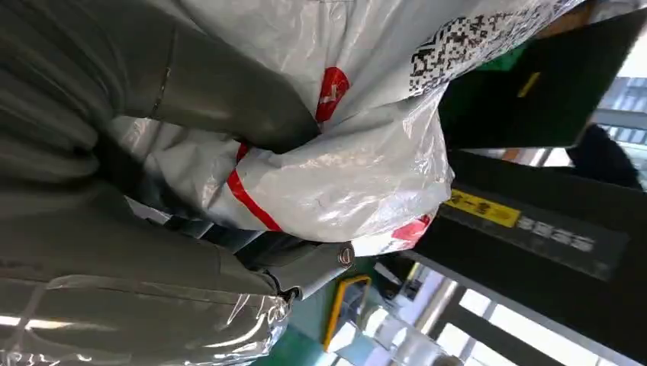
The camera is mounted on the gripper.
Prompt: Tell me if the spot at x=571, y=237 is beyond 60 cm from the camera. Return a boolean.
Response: false

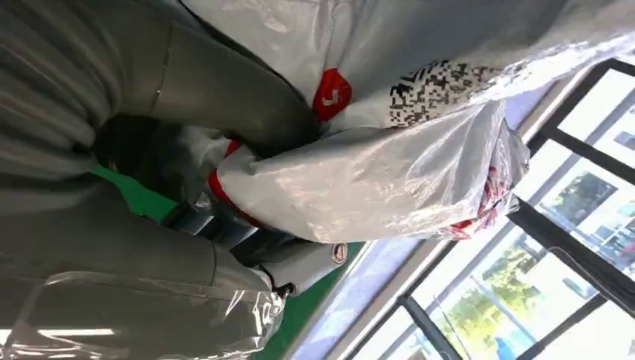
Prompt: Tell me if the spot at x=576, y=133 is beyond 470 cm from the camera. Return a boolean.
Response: false

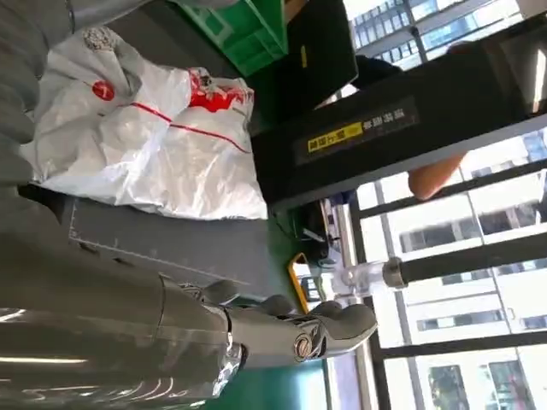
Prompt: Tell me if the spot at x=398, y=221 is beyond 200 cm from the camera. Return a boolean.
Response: true

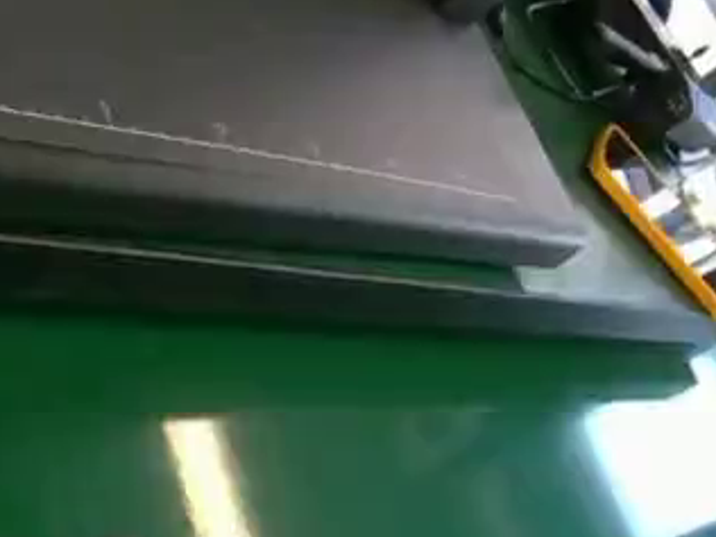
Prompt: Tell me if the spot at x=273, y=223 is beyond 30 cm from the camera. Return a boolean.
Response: true

